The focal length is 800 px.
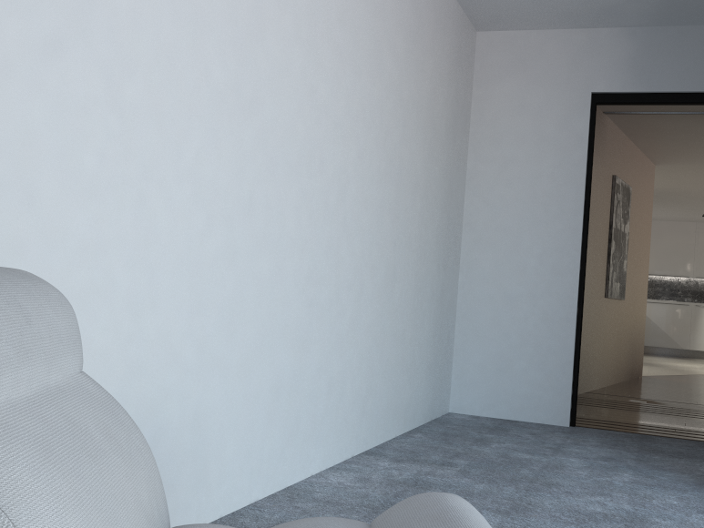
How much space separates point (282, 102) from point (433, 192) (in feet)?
6.30

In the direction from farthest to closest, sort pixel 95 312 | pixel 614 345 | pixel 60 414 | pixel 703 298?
pixel 703 298, pixel 614 345, pixel 95 312, pixel 60 414

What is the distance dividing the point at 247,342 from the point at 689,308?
13168 millimetres

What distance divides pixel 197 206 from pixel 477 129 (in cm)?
324

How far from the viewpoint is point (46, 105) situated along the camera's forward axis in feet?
5.70

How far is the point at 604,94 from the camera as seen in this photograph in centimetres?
493

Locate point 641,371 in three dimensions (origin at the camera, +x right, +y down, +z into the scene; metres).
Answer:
(3.39, 1.26, 9.17)

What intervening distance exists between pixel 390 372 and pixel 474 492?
104 cm

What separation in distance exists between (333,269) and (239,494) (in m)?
0.99

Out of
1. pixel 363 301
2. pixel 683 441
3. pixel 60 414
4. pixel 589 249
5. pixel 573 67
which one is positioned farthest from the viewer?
pixel 589 249

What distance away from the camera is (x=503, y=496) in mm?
3002

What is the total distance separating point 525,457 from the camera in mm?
3798

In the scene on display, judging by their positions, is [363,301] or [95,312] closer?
[95,312]

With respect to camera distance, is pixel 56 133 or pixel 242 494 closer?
pixel 56 133

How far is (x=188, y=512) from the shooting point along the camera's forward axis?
7.70ft

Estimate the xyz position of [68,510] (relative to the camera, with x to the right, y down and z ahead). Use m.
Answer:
(-0.31, 0.27, 0.90)

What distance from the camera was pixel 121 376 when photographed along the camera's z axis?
79.6 inches

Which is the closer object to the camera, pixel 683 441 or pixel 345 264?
pixel 345 264

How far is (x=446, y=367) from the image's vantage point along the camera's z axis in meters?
5.02

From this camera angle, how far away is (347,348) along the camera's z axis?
3.42 m

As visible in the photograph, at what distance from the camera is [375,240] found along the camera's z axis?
3.66 m

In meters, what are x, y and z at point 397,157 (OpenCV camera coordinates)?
(0.22, -0.52, 3.88)

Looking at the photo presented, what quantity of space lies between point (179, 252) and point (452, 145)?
2.89 meters
